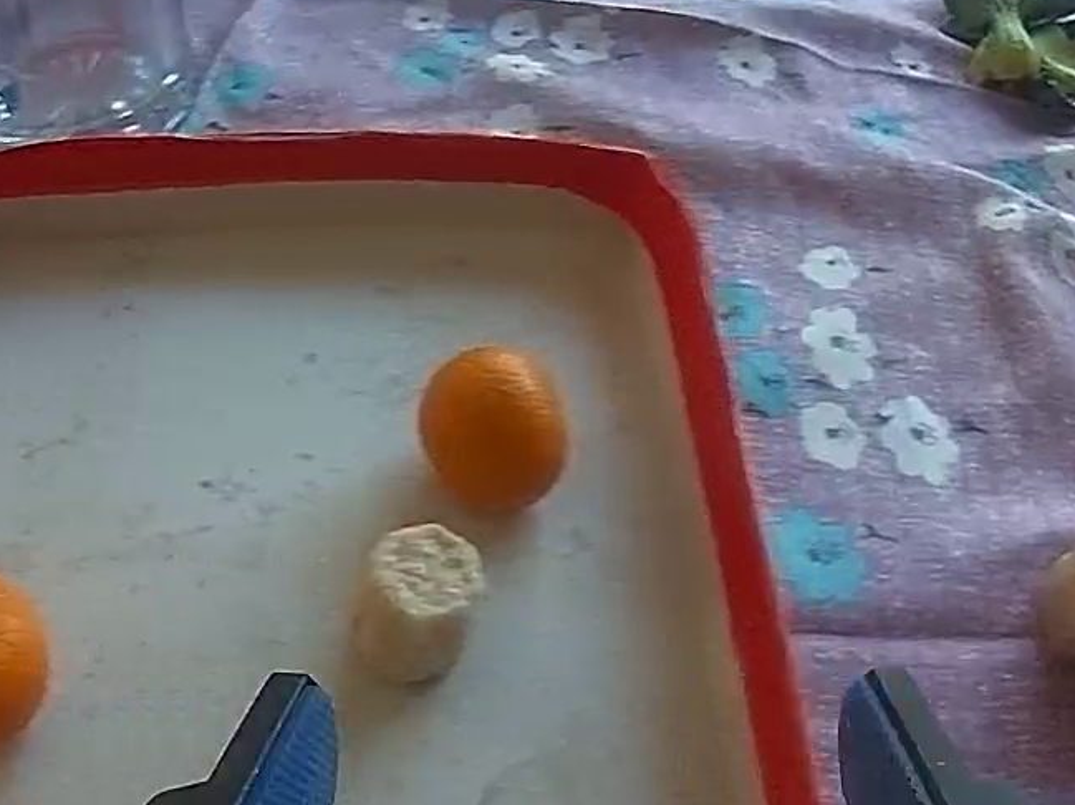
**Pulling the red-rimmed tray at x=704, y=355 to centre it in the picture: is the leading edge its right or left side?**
Left.

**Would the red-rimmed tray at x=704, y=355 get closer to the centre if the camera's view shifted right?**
Yes.

